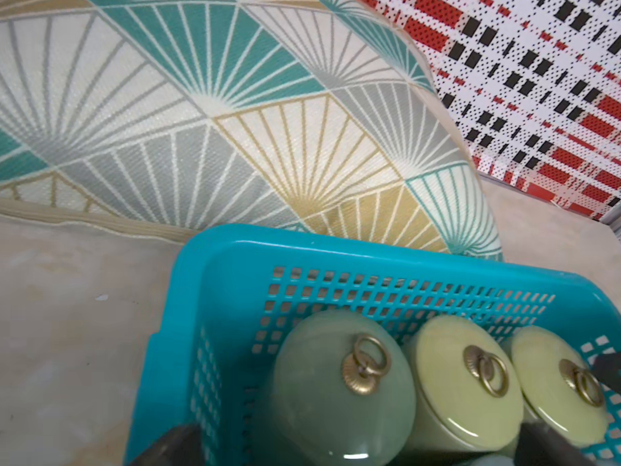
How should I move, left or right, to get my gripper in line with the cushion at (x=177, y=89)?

left

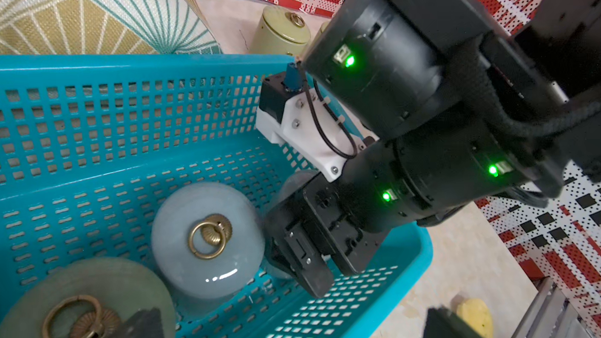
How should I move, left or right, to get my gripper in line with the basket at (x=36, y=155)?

left

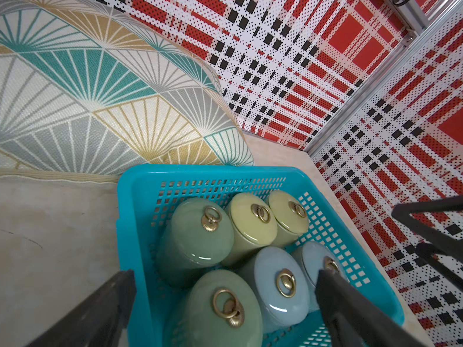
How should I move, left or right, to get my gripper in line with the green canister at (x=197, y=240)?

left

